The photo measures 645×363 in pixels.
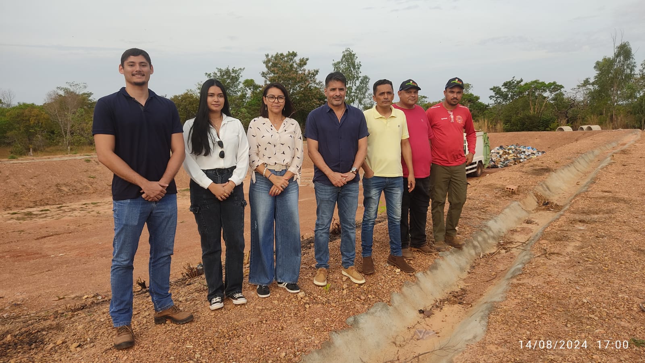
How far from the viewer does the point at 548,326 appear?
3.17m

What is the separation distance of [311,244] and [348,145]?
3322 millimetres

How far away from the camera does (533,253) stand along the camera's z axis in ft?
16.0

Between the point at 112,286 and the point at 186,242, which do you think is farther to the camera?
the point at 186,242

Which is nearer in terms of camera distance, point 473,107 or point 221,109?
point 221,109

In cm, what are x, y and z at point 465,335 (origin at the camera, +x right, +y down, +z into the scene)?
(126, 135, 329)

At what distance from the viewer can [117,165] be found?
270 cm

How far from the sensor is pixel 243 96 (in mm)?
31344

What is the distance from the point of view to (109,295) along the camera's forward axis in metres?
5.20

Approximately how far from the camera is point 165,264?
3.16 metres

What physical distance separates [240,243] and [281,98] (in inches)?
54.9

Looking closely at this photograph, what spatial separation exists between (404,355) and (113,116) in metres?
3.11

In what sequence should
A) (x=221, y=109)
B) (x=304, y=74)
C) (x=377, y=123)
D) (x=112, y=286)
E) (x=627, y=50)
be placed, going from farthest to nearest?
(x=627, y=50)
(x=304, y=74)
(x=377, y=123)
(x=221, y=109)
(x=112, y=286)

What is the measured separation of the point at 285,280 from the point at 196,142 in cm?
163

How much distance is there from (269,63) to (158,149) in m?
27.9

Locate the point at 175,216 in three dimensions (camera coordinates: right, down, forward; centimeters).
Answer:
(-124, 30, 316)

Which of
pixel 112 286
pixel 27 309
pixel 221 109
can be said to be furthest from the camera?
pixel 27 309

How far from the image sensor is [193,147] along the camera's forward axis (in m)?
3.17

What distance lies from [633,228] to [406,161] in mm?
3828

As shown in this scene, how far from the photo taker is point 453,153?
15.5 feet

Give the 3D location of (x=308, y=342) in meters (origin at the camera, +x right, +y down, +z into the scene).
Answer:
(-0.12, 1.31, 3.06)

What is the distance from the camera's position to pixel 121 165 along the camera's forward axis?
2.72 m

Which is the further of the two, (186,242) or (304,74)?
(304,74)
